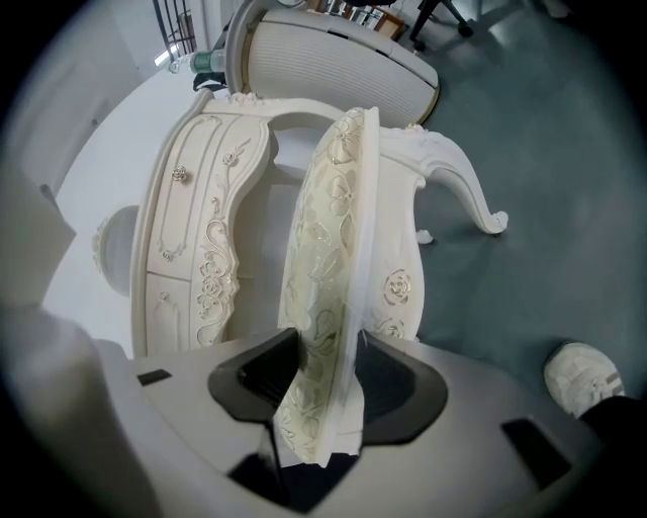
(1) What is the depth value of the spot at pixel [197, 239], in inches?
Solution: 9.5 in
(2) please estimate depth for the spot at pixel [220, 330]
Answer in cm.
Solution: 24.9 cm
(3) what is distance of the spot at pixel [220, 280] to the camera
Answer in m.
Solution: 0.250 m
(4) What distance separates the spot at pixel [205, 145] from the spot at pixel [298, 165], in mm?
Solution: 445 mm
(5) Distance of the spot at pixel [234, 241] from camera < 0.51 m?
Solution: yep
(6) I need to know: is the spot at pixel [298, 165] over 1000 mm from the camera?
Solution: nope
